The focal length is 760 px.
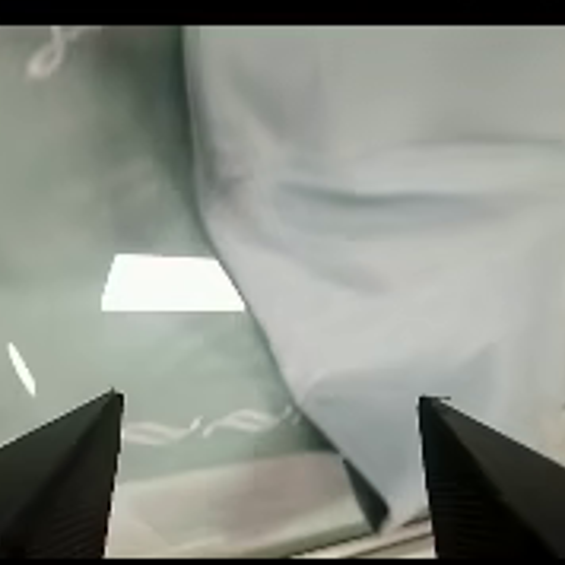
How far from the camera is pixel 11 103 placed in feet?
0.533

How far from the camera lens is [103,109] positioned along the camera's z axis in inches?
6.81

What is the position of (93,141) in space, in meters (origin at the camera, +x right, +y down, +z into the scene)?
(-0.043, -0.032, 0.176)

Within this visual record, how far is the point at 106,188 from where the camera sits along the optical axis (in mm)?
185

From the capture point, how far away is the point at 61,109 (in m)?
0.169

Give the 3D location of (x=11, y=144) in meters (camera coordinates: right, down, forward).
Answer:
(-0.059, -0.030, 0.167)

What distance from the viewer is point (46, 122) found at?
16.8cm

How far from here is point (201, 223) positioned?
0.673 feet

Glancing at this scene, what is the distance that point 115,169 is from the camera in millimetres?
183

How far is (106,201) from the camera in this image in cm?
18.7

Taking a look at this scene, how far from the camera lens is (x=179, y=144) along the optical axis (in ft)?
0.618

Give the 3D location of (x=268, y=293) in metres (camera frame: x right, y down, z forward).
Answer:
(-0.004, 0.003, 0.228)
